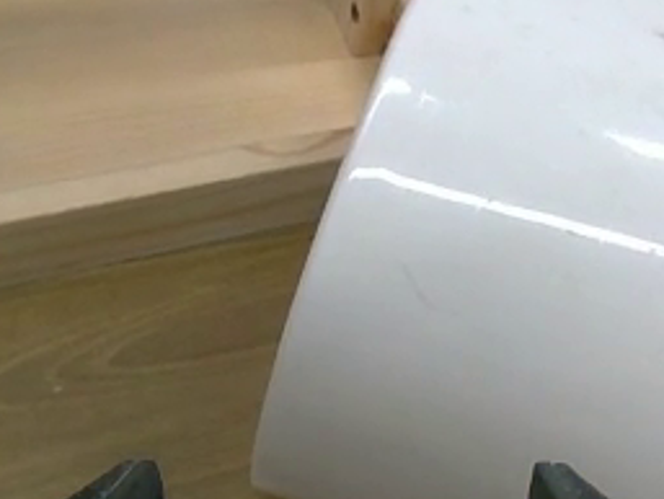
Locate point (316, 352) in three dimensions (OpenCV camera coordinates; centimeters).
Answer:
(-0.4, 2.9, 27.5)

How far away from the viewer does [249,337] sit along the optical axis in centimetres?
48.9

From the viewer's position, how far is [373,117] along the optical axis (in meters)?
0.261

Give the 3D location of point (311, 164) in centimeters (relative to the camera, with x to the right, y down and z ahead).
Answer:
(-0.9, -3.9, 48.6)

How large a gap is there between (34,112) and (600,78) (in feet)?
1.136

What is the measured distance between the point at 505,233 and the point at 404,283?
0.029 metres

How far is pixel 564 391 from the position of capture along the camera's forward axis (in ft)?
0.858

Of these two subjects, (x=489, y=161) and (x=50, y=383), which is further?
(x=50, y=383)

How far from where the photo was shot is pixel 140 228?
481 mm

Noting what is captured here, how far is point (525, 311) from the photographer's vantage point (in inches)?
10.17

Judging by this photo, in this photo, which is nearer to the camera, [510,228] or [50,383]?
[510,228]

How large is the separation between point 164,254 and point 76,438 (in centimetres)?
10.3

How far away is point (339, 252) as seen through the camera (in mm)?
263

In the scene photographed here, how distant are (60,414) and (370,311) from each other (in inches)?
9.30

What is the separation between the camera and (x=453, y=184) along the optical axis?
25.9 cm

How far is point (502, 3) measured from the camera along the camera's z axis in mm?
274

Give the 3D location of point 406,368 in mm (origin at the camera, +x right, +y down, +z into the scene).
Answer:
(20, 32, 270)

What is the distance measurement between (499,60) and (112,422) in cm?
26.8

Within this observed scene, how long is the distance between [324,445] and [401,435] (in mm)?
27

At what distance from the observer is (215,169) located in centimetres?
47.4
